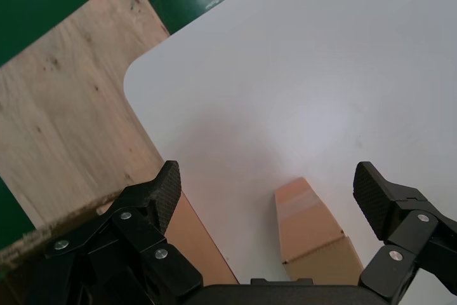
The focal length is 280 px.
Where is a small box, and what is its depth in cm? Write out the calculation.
Location: (318, 255)
Edges: (281, 254), (339, 225)
Size in the image = √((339 − 281)² + (254 − 225)²) = 65 px
Actual size ≈ 5.0 cm
Distance = focal length × actual size ÷ size in the image = 280 × 5.0 ÷ 65 = 21.5 cm
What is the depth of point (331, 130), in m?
0.428
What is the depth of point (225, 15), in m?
0.400
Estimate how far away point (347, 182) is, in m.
0.442
